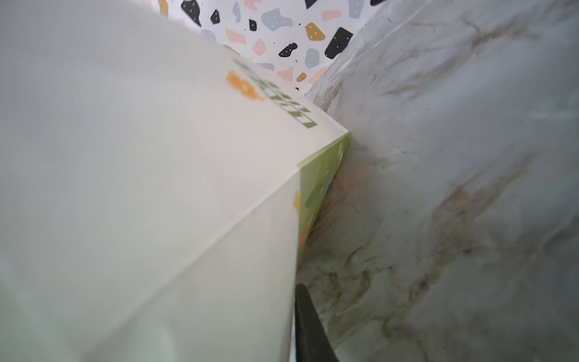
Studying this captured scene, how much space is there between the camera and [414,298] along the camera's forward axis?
12.6 centimetres

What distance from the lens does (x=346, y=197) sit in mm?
214

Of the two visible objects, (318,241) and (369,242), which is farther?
(318,241)

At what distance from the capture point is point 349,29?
0.373 meters

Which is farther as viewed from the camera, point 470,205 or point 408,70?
point 408,70

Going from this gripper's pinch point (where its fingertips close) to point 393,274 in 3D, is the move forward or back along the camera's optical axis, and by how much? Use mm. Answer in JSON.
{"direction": "forward", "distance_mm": 48}

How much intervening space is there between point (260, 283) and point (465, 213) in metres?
0.126

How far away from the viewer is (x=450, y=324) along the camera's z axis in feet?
0.353

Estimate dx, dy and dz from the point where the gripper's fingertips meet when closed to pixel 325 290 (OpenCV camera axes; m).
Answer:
(0.037, 0.046, 0.096)

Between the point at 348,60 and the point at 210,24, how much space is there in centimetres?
29.0

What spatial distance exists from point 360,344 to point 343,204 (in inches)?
4.33

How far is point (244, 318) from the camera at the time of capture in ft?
0.213

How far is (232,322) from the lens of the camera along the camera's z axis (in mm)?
62

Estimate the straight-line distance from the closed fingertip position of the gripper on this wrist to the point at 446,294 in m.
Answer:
0.093

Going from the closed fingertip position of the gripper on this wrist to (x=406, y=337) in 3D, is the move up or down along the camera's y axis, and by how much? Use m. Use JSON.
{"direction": "down", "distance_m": 0.038}

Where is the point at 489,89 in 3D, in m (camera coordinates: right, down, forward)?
(0.136, -0.057, 0.135)

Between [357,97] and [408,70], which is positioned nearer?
[408,70]

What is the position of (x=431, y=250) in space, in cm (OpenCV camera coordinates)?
(9.3, 4.2, 12.8)

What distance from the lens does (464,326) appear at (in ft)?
0.337

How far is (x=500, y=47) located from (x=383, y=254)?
0.156m

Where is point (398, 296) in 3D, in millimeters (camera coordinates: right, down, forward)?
(76, 72, 135)

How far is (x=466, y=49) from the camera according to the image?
0.160m

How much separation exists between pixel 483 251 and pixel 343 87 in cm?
26.6

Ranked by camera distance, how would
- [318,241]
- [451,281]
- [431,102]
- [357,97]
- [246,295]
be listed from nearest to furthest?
[246,295]
[451,281]
[431,102]
[318,241]
[357,97]

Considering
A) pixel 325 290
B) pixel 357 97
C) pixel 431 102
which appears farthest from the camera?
pixel 357 97

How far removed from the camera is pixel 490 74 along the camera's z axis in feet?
0.451

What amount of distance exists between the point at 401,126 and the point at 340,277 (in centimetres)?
14.0
